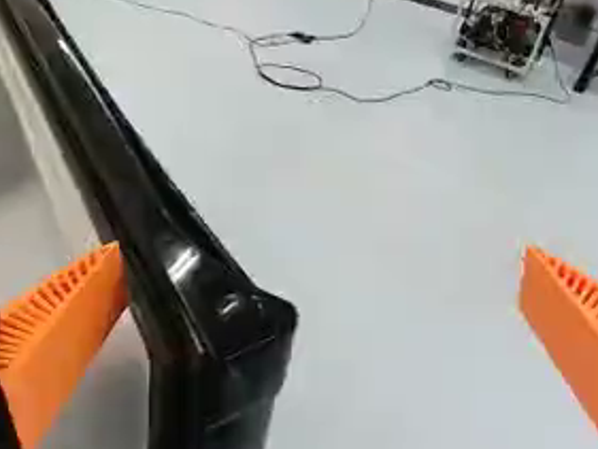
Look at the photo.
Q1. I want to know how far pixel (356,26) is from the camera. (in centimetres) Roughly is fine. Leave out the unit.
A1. 320

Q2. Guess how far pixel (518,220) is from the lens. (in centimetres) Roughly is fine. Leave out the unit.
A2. 176

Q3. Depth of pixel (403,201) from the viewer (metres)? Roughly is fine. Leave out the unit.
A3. 1.70

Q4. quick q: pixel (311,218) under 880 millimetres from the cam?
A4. no

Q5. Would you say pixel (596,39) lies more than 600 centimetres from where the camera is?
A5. no

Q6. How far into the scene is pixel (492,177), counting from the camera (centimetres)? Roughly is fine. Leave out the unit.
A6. 195

